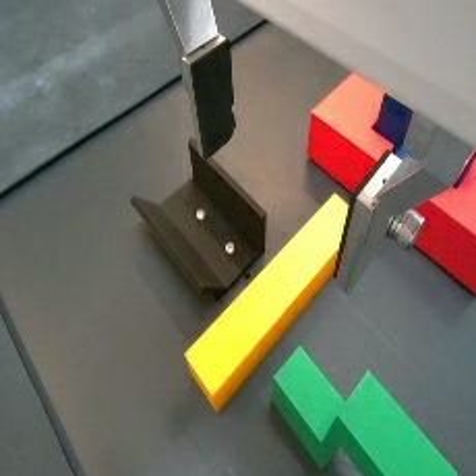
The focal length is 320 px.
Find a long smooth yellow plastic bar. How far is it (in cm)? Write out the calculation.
Location: (222, 359)
Edges: (252, 281), (294, 317)
Span in the image = √((294 − 252)² + (317 − 281)²) = 55 px
Physical span ≈ 4.9 cm
Distance from the camera = focal length × physical span ÷ span in the image = 320 × 4.9 ÷ 55 = 28.5 cm
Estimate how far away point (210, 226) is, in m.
0.37
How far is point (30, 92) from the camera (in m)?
0.40
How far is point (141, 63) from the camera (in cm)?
46.7
